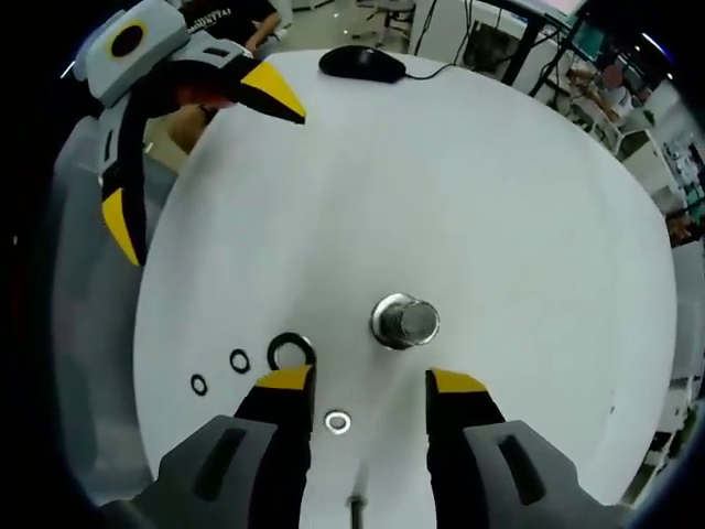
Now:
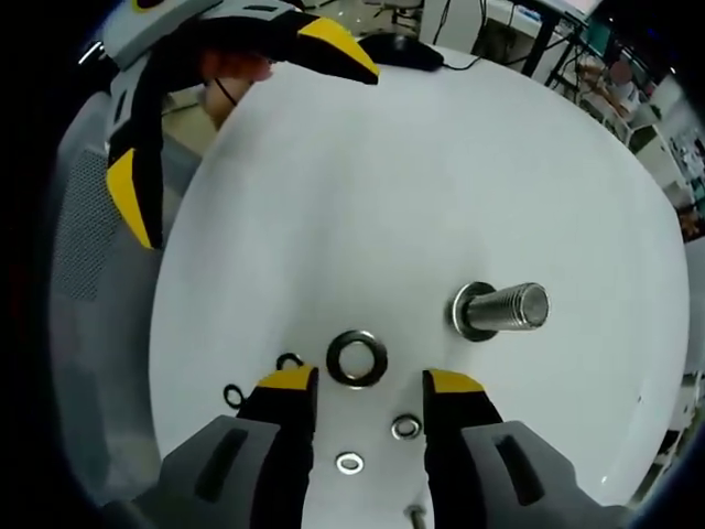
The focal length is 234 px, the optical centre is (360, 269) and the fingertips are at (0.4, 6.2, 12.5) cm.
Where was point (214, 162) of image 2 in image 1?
[189, 179]
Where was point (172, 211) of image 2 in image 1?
[153, 222]
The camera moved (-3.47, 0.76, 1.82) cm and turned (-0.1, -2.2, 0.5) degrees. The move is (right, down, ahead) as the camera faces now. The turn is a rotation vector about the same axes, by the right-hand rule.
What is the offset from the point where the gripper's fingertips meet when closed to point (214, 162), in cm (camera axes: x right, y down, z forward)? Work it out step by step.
Same point in image 1: (189, 179)
Lens distortion: noticeable, but triangulation still works here
Without the rotation = (189, 179) rotated by (0.1, 2.2, -0.5) degrees = (202, 182)
Parallax in y = 182 - 162 = 20 px
Pixels from centre = 182 - 269 = -87 px
Depth = (focal length · move down - pixels from centre · move ahead) / parallax = (234 · 0.76 - (-87) · 1.82) / 20 = (177.84 - (-158.34)) / 20 = 336.18 / 20 = 16.8 cm
Right of the camera ≈ -13.5 cm
Down from the camera ≈ -9.9 cm
Offset = (right, down, depth) - fingertips = (-13.5, -9.9, 16.8) - (0.4, 6.2, 12.5) = (-13.9, -16.1, 4.3) cm
Would closing now pinch that exact spot? no
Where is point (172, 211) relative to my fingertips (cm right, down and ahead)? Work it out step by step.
Same point in image 1: (153, 222)
Lens distortion: too large to triangulate
Estimated depth ≈ 16.7 cm
Right of the camera ≈ -18.3 cm
Down from the camera ≈ -5.7 cm
Offset = (right, down, depth) - fingertips = (-18.3, -5.7, 16.7) - (0.4, 6.2, 12.5) = (-18.7, -11.9, 4.2) cm
Would closing now pinch that exact spot? no
